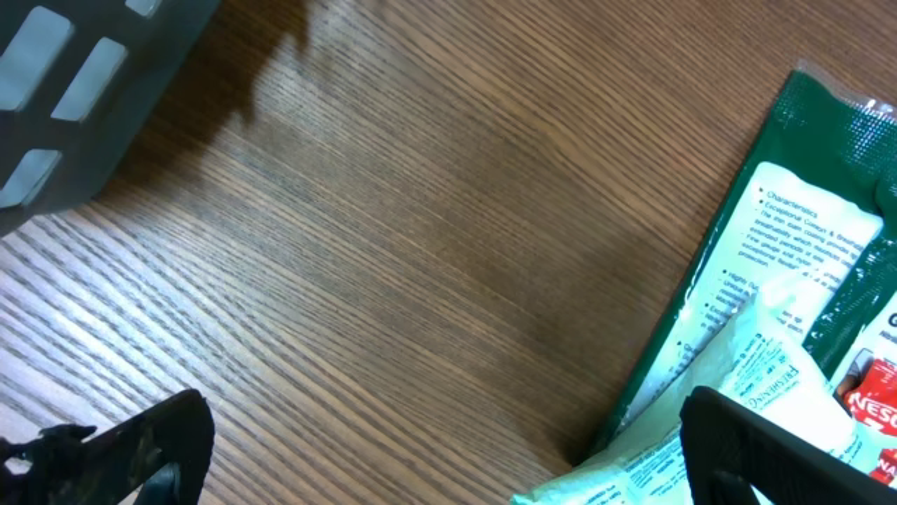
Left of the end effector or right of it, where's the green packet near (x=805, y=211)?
Right
